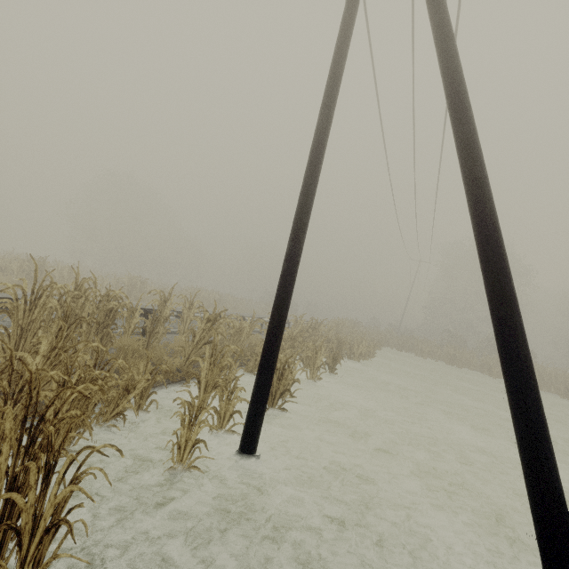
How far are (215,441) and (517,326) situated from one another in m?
4.72

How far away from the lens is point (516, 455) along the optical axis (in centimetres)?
838

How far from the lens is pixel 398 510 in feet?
15.0

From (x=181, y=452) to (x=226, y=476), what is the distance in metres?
1.03

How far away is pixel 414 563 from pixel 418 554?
202 millimetres

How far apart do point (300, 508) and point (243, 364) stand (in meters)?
5.81

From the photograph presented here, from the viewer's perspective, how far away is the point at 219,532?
3.38m

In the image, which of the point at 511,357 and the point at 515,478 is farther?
the point at 515,478

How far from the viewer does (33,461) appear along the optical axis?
2.22 meters

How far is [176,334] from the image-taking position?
1112cm

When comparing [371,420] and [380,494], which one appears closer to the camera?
[380,494]

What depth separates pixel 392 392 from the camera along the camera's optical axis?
42.2ft

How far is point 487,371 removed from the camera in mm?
22766

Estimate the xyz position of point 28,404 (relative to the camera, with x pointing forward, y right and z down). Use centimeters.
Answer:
(227, -204, 96)

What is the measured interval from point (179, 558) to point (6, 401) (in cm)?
238

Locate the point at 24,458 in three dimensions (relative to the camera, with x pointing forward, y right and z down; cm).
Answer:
(230, -210, 141)

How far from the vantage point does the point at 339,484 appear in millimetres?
4926

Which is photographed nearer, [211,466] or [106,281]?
[211,466]

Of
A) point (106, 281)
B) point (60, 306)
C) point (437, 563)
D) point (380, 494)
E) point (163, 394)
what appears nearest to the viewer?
point (437, 563)

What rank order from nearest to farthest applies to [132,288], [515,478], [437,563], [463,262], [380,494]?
[437,563] → [380,494] → [515,478] → [132,288] → [463,262]

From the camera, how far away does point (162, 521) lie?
3.33m
